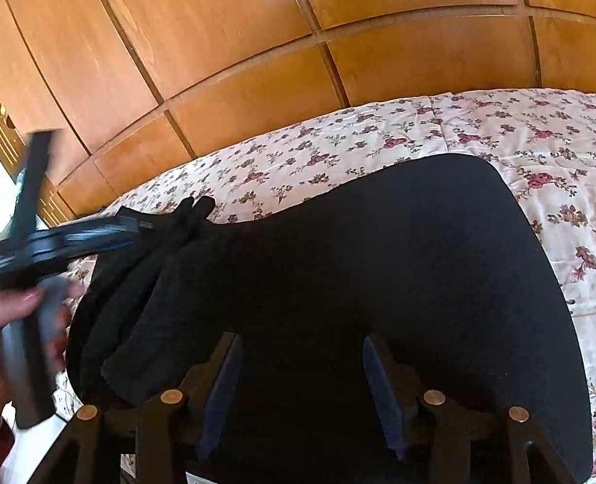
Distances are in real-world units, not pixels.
How far do you reckon the spot at 115,56 is from the spot at 319,47? Answer in a sentence.
=> Going straight from the spot at 115,56 to the spot at 319,47 covers 48.9 cm.
Judging from the image, how far is the spot at 356,5 from the spot at 355,109? Answer in a sentence.
=> Taking depth into account, the spot at 356,5 and the spot at 355,109 are 19.8 cm apart.
What is the distance between the camera and the spot at 355,109? Answer in a sentence.
=> From the lens, the spot at 355,109 is about 47.9 cm away.
